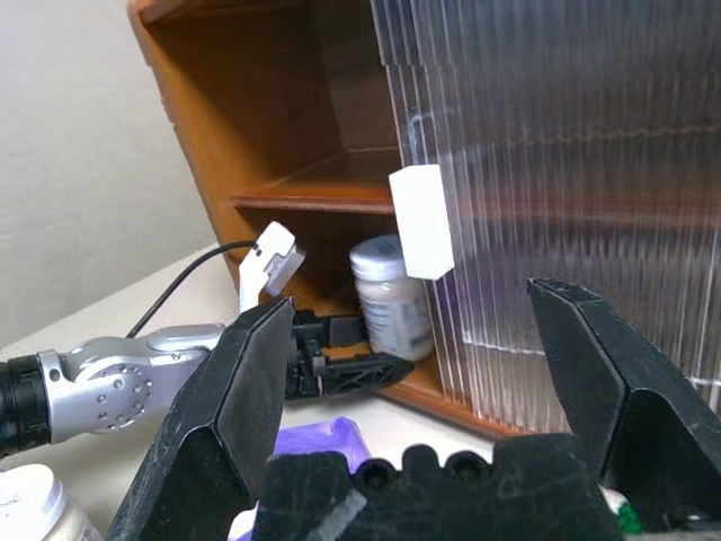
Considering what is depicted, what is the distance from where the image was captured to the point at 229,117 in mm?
378

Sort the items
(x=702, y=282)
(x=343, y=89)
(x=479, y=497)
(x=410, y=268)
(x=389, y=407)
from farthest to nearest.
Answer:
(x=343, y=89) > (x=389, y=407) > (x=410, y=268) > (x=702, y=282) > (x=479, y=497)

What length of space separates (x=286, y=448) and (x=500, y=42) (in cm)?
23.4

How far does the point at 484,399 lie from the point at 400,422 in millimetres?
70

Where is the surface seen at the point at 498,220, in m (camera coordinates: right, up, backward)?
(0.071, 0.027, -0.229)

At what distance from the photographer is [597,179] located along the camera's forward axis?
191 millimetres

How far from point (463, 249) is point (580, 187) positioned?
6.8 centimetres

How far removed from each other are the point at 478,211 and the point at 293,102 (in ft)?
0.88

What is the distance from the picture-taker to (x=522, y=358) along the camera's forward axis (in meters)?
0.26

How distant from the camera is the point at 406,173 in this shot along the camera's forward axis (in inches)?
8.74

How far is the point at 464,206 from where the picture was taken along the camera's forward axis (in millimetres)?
234

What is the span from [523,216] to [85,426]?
0.28 metres

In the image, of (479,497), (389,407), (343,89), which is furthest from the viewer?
(343,89)

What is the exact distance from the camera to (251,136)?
1.299ft

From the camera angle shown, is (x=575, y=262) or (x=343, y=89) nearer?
(x=575, y=262)

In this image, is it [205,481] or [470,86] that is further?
[470,86]

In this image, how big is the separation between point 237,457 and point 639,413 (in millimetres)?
63

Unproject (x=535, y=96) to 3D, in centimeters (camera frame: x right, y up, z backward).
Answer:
(7.7, 7.7, -19.2)

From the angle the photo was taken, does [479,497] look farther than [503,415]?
No

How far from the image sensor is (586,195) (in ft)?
0.65

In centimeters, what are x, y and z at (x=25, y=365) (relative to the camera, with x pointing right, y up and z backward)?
(-20.1, -5.6, -26.1)

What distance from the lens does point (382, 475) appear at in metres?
0.06

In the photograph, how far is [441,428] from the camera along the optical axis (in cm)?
31.1
